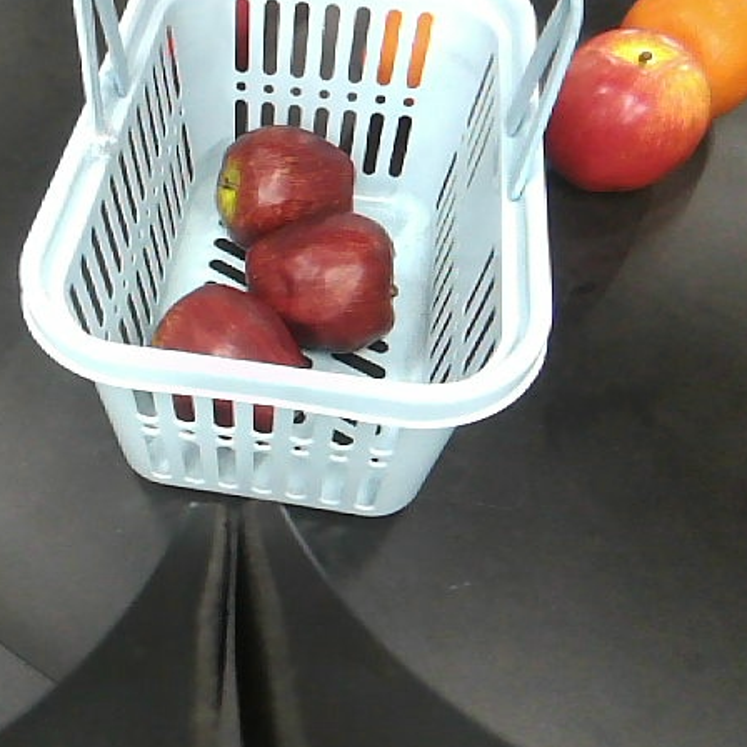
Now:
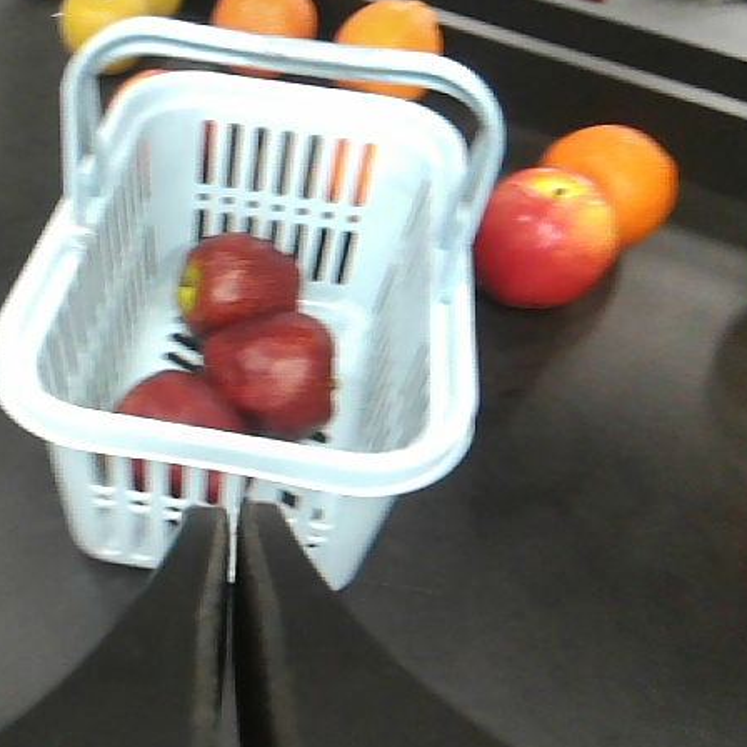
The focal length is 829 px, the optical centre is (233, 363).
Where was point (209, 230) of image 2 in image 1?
[249, 124]
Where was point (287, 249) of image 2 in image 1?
[337, 140]
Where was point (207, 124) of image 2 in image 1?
[239, 2]
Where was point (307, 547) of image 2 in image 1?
[366, 472]
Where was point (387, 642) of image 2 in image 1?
[453, 562]
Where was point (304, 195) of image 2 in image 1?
[353, 78]
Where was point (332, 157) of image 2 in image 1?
[383, 32]
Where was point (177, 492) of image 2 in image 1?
[225, 422]
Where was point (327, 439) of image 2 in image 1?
[388, 349]
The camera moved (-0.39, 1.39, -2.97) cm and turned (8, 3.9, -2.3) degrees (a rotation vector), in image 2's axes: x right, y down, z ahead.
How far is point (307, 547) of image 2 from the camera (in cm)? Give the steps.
Same point in image 1: (366, 472)
Lens distortion: small
With the camera's turn undone = (366, 472) rotated by (-8, -3.9, 2.3) degrees = (305, 596)
Disparity in y = 596 - 547 = 49 px
Pixels from centre = 596 - 363 = 233 px
Depth = (focal length × move down - pixels from centre × move ahead) / disparity = (829 × 1.39 - 233 × (-2.97)) / 49 = (1152.31 - (-692.01)) / 49 = 1844.32 / 49 = 37.6 cm
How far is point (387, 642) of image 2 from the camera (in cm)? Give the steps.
Same point in image 1: (453, 562)
Lens distortion: small
With the camera's turn undone = (453, 562) rotated by (-8, -3.9, 2.3) degrees = (391, 693)
Disparity in y = 693 - 642 = 51 px
Pixels from centre = 693 - 363 = 330 px
Depth = (focal length × move down - pixels from centre × move ahead) / disparity = (829 × 1.39 - 330 × (-2.97)) / 51 = (1152.31 - (-980.1)) / 51 = 2132.41 / 51 = 41.8 cm
